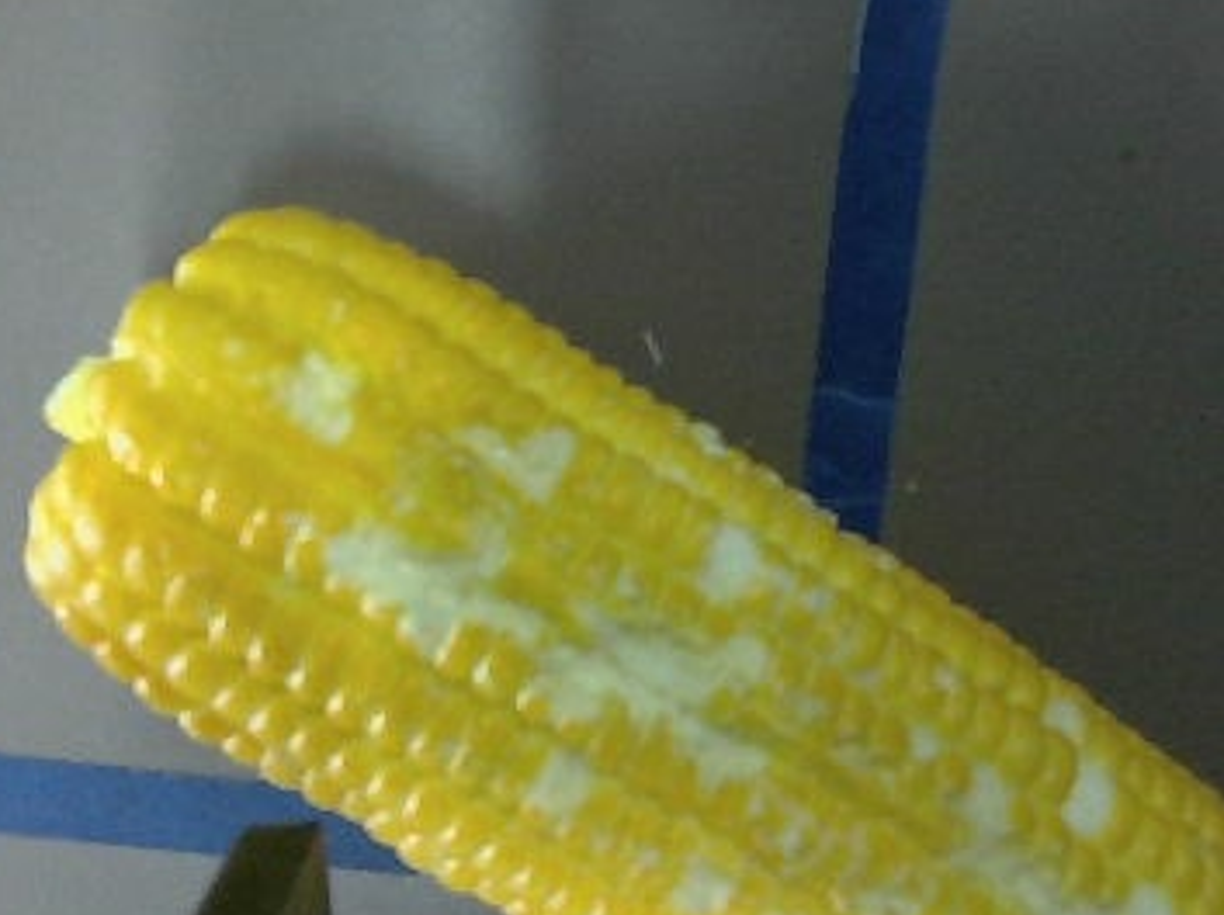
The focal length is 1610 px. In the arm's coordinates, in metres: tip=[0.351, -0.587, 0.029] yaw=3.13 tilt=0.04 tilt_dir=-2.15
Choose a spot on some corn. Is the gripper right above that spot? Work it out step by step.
Corn: pixel (674, 722)
Spot straight below the gripper: (806, 849)
Offset right in the picture ≈ -0.013 m
Offset up in the picture ≈ 0.018 m
Picture right, in the arm's axes = (cos(yaw), sin(yaw)) = (cos(3.13), sin(3.13)) = (-1.000, 0.012)
Picture up, in the arm's axes = (-sin(yaw), cos(yaw)) = (-0.012, -1.000)
Move = offset right · picture right + offset up · picture up = -0.013 · (-1.000, 0.012) + 0.018 · (-0.012, -1.000) = (0.013, -0.018) m
Goal = tip + move = (0.351, -0.587) + (0.013, -0.018) = (0.364, -0.605) m
Length of the move = √(0.013² + (-0.018)²) = 0.022 m
Lined up (within 0.02 m)? 0.022 ≥ 0.02, so no
